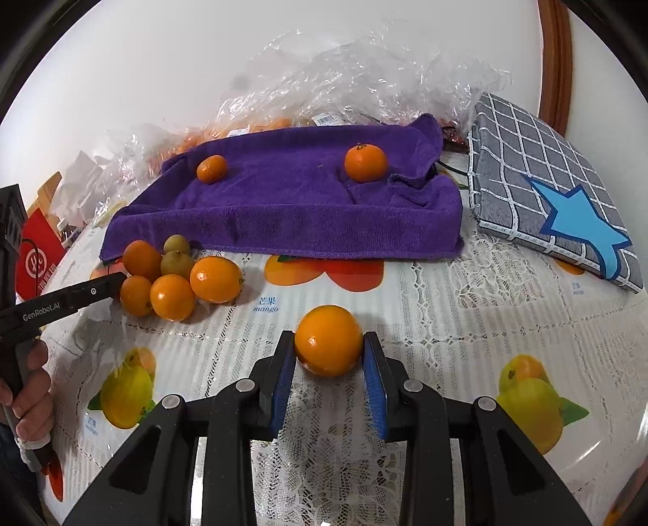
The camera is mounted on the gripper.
[request] Distance of pixel (224, 268) from the lens? Roughly is fine.
[reply] Around 15 cm.
[request] Find out if pixel (473, 295) is farther than 9 cm from the camera
True or false?
[reply] True.
[request] What depth does the camera see pixel (523, 168) at? Roughly is fine.
[reply] Around 21 cm.
[request] What is the depth value of pixel (338, 400)? Roughly is fine.
[reply] Around 11 cm.
[request] Camera-to-pixel (204, 431) range? Roughly is fine.
[reply] Around 6 cm.
[request] Is pixel (347, 379) less than 5 cm out from the lens? True or false?
[reply] False.
[request] depth of pixel (443, 408)
Roughly is fine.
[reply] Around 6 cm.
